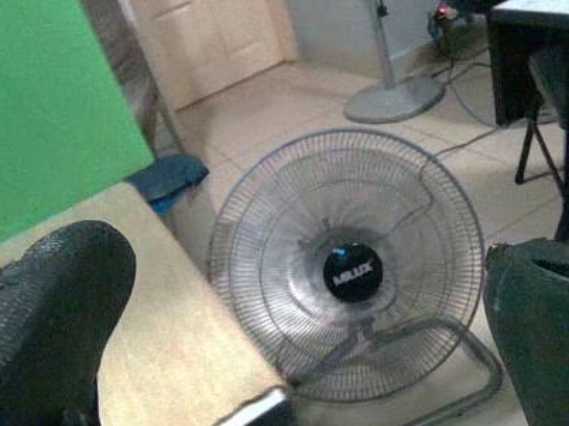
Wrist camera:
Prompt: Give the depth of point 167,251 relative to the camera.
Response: 45.3 cm.

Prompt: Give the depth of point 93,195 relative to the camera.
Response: 57.3 cm.

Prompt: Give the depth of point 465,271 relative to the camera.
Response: 95.6 cm.

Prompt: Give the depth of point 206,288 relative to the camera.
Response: 39.5 cm.

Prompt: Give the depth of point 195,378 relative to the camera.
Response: 32.8 cm.

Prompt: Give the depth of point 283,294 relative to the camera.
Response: 90.6 cm.

